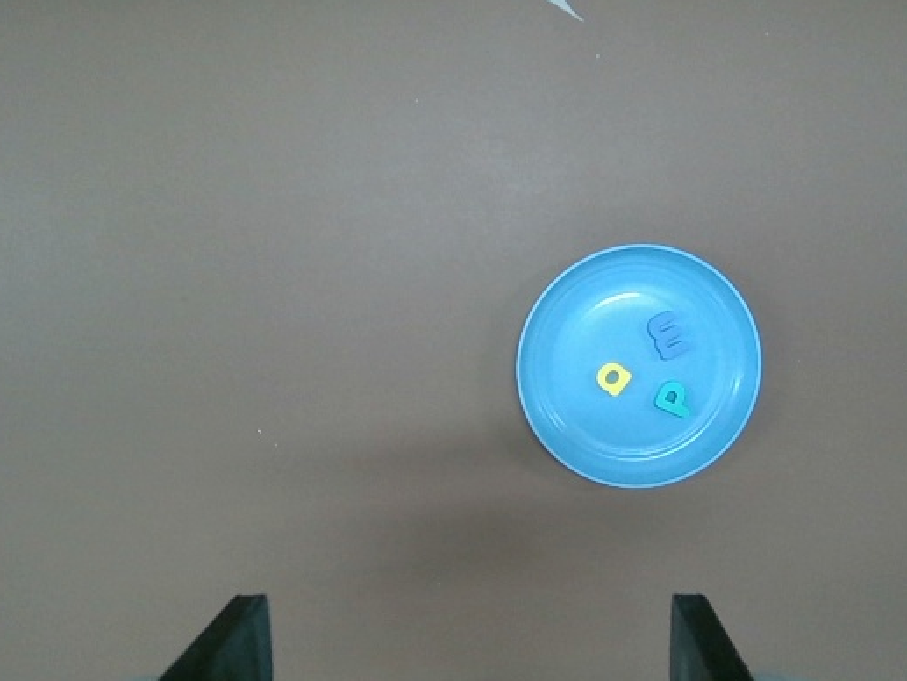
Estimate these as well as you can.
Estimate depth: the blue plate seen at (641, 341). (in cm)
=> 56.2 cm
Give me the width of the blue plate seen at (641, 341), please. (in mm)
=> 197 mm
